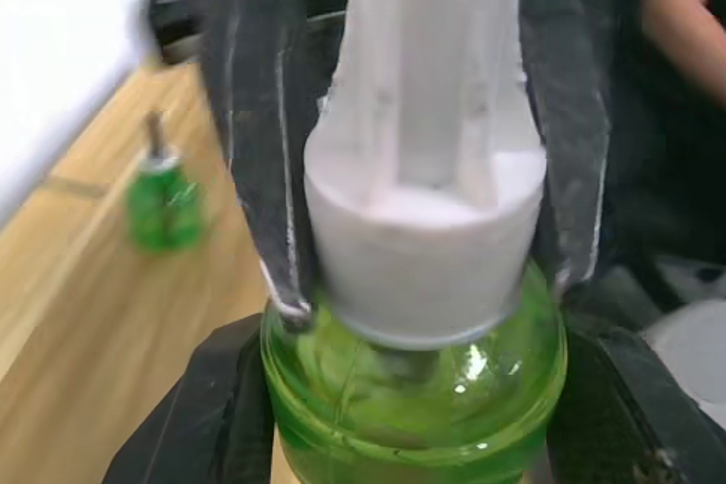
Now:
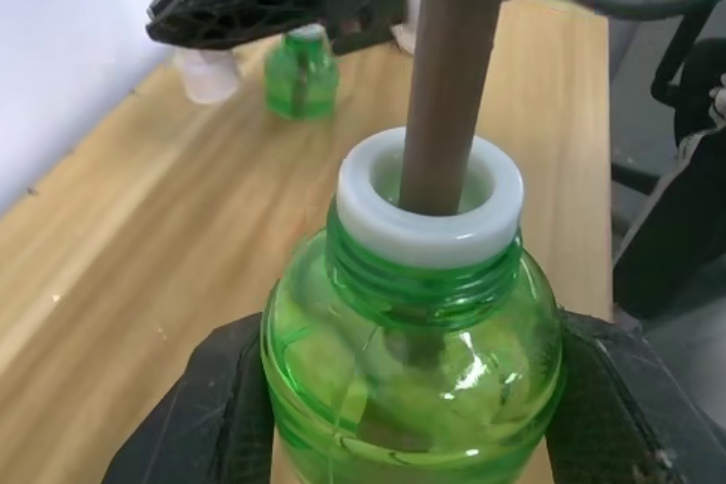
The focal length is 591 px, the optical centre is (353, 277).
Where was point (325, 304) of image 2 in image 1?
moved
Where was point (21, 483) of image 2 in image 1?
out of view
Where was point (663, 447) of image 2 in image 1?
on the gripper
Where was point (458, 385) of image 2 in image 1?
moved
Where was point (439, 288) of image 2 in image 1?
moved
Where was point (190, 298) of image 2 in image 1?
[74, 478]
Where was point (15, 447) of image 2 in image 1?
out of view
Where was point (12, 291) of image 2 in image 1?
out of view
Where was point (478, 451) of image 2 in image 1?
on the gripper
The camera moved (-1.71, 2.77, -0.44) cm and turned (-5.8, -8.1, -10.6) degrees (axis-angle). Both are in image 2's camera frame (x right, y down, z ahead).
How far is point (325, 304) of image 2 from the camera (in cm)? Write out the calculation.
In image 1: it moved, so can't triangulate
Depth by eye: about 7.3 cm
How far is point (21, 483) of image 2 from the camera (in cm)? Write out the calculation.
In image 1: out of view, so can't triangulate
Depth by eye: about 20.4 cm
